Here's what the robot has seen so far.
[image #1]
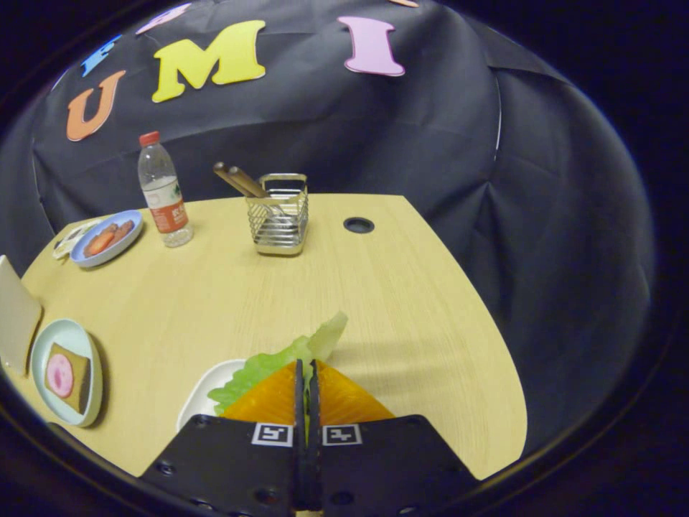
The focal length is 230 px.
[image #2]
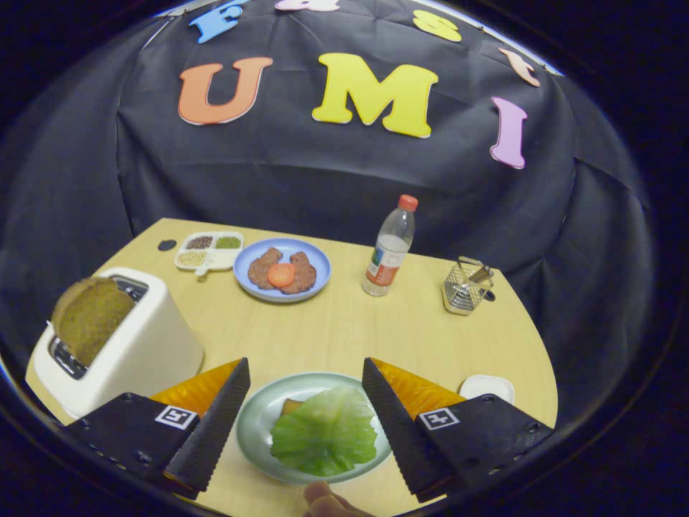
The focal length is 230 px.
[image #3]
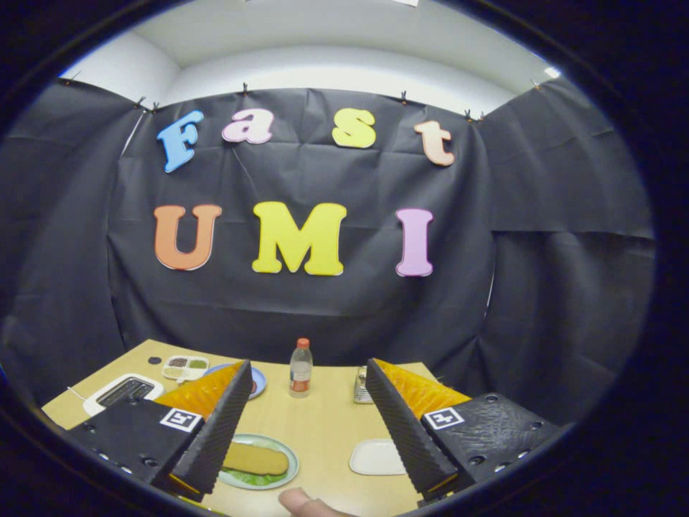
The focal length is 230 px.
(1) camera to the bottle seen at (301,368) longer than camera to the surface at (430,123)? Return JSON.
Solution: {"result": false}
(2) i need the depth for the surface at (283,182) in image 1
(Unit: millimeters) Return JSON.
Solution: {"result_mm": 623}
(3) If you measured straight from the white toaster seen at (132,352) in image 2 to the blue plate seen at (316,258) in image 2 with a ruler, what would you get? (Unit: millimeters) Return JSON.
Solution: {"result_mm": 439}
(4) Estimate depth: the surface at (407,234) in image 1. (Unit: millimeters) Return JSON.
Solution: {"result_mm": 417}
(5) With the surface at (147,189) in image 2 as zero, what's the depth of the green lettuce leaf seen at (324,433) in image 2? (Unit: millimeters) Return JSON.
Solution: {"result_mm": -357}
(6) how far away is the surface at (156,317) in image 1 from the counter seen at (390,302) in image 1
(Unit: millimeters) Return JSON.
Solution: {"result_mm": 302}
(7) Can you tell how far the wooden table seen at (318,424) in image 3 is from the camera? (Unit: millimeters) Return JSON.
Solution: {"result_mm": 444}
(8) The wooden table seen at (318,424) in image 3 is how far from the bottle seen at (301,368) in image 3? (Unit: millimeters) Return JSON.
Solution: {"result_mm": 191}
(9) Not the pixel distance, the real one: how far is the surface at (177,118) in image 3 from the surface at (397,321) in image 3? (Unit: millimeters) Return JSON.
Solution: {"result_mm": 1551}
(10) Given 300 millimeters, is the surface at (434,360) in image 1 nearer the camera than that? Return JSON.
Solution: {"result": true}
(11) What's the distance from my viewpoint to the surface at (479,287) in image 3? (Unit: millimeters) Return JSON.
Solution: {"result_mm": 929}
